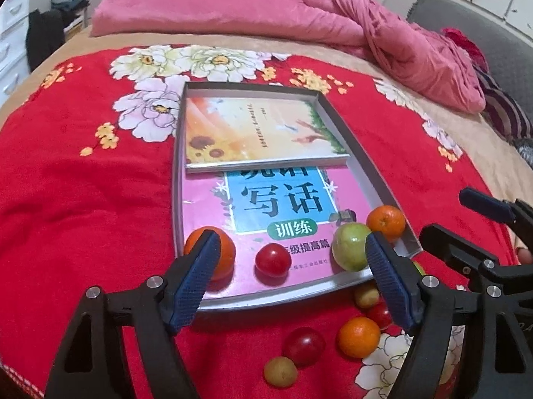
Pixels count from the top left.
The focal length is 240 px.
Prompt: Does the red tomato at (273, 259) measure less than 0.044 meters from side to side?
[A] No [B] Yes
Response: B

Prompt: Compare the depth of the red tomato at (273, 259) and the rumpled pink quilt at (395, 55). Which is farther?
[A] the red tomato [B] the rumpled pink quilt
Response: B

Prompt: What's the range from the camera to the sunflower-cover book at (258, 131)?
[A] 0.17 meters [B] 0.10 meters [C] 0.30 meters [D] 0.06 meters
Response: C

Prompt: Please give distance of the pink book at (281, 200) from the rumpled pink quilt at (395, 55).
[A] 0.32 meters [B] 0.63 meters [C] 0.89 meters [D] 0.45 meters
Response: B

